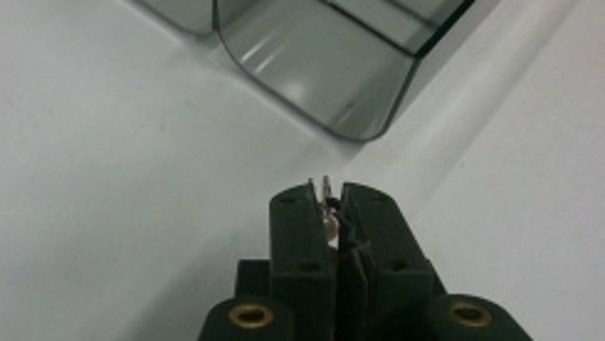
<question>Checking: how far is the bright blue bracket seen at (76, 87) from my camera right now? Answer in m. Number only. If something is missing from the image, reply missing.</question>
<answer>missing</answer>
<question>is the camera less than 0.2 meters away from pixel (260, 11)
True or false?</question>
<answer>True</answer>
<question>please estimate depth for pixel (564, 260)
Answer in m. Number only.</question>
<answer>0.155</answer>
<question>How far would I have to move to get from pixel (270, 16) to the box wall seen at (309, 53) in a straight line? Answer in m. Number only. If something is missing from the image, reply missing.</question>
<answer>0.015</answer>
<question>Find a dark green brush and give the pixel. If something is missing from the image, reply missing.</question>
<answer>missing</answer>
